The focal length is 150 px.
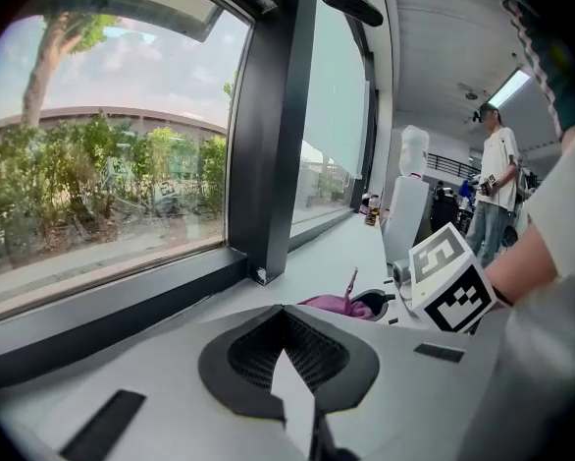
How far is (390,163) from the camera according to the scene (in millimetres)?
2164

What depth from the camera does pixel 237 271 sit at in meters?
0.273

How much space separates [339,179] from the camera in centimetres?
102.9

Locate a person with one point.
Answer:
[497,170]

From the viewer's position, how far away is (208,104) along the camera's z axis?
0.210m

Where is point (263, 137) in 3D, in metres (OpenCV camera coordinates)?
(-0.038, -0.155, 0.221)

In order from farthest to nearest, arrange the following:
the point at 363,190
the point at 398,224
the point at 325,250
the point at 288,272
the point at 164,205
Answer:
the point at 363,190, the point at 398,224, the point at 325,250, the point at 288,272, the point at 164,205

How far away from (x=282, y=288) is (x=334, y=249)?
305 millimetres

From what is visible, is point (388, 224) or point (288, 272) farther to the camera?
point (388, 224)

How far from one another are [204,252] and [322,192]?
2.256 ft

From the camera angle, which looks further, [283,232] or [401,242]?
[401,242]

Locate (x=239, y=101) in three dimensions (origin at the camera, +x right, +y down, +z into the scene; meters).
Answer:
(-0.091, -0.255, 0.232)

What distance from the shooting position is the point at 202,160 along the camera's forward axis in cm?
24.2

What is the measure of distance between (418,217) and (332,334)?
62.82 inches

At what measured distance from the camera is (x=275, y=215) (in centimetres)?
25.3

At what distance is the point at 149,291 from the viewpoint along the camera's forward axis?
0.481 ft

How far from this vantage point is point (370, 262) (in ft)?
1.506

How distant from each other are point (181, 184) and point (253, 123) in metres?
0.167
